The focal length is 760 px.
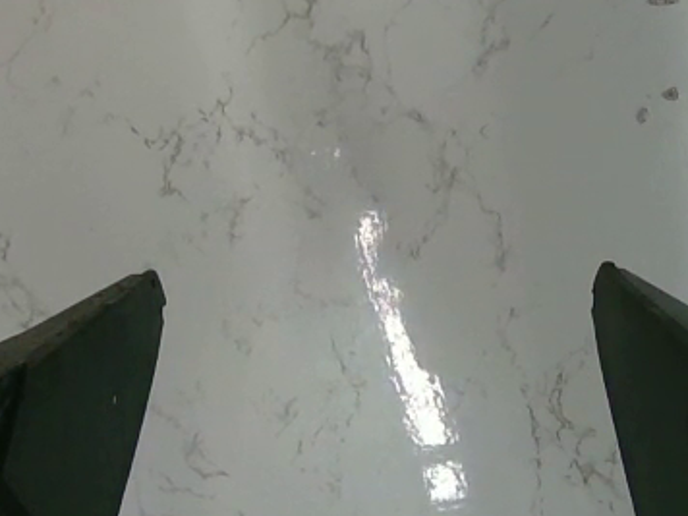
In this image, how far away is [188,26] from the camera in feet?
0.894

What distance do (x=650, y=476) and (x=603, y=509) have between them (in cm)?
18.1

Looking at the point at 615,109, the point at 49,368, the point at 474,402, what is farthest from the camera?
the point at 474,402

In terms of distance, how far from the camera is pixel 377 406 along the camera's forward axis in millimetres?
288

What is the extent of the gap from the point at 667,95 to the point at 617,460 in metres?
0.134

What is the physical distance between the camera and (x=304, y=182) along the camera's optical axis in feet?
0.909

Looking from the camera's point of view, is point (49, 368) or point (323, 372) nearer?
point (49, 368)

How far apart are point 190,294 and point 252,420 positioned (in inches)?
2.10

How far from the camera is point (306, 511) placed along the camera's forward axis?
30.0 cm

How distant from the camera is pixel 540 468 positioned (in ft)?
0.932

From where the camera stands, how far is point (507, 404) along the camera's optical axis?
28.1 cm

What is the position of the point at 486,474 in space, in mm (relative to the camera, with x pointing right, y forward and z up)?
(53, 287, -80)

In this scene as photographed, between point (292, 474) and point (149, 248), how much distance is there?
0.102m

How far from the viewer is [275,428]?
0.295 metres

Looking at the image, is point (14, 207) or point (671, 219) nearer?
point (671, 219)

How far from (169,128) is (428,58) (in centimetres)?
9.8

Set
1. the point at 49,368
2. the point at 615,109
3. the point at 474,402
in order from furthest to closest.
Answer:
1. the point at 474,402
2. the point at 615,109
3. the point at 49,368

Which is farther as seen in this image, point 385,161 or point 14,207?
point 14,207

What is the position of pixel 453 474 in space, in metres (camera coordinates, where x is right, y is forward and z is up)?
(0.041, 0.289, -0.080)

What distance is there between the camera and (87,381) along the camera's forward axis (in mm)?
115

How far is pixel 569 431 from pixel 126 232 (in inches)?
7.10

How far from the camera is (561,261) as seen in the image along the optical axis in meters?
0.269

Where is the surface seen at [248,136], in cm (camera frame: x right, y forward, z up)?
(-3.5, 27.7, 4.5)
